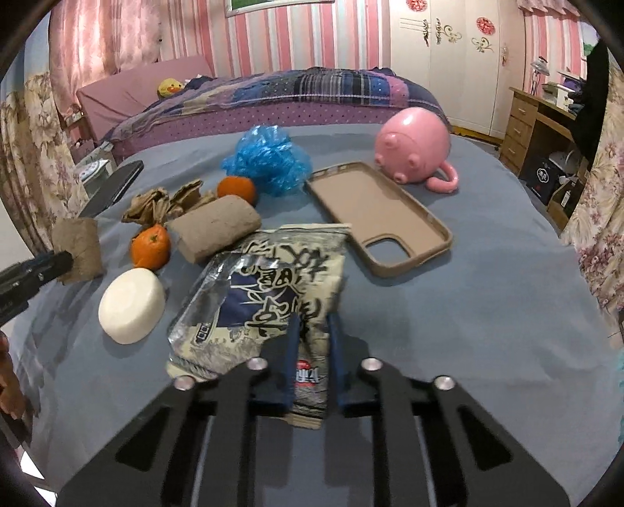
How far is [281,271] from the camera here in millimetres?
136

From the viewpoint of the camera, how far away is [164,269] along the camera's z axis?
0.170m

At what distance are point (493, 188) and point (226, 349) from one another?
0.324 m

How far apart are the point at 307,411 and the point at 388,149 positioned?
0.750 feet

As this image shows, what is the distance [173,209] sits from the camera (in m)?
0.165

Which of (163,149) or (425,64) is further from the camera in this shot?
(425,64)

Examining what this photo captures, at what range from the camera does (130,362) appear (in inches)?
4.48

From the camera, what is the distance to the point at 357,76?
933mm

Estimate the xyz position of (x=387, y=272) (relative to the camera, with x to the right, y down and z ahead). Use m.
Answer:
(0.048, 0.011, 0.150)

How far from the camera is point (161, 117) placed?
1.030 m

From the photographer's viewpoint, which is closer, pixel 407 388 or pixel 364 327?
pixel 407 388

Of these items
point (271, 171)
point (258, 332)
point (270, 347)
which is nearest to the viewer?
point (270, 347)

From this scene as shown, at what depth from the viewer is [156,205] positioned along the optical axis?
0.618 feet

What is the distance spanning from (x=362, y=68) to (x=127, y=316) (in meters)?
3.146

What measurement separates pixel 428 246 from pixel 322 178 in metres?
0.131

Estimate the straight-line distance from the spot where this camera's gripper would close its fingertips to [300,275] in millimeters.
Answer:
27

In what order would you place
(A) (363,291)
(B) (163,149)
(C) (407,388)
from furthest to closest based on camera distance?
1. (B) (163,149)
2. (A) (363,291)
3. (C) (407,388)

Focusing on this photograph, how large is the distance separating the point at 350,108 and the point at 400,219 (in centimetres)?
96.6

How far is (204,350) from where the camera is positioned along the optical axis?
0.112 m

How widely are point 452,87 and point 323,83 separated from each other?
1.782m

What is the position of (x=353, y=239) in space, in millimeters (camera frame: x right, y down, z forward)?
(29, -12, 168)

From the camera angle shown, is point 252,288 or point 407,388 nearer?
point 407,388

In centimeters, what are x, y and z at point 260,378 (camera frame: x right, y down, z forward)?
(-1.7, 4.1, 7.1)

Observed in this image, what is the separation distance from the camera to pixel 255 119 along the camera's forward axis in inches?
40.01

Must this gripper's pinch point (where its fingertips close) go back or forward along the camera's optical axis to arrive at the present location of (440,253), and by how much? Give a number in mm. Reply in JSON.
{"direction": "forward", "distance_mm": 31}

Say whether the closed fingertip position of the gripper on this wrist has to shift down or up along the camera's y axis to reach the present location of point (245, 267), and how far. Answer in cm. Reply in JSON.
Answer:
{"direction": "up", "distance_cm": 2.9}

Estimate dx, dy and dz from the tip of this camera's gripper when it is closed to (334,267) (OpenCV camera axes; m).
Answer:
(0.011, -0.030, 0.004)
